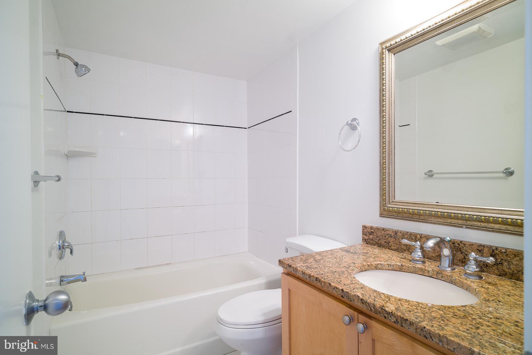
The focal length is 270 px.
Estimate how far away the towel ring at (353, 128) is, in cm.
150.3
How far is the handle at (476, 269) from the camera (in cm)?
94.0
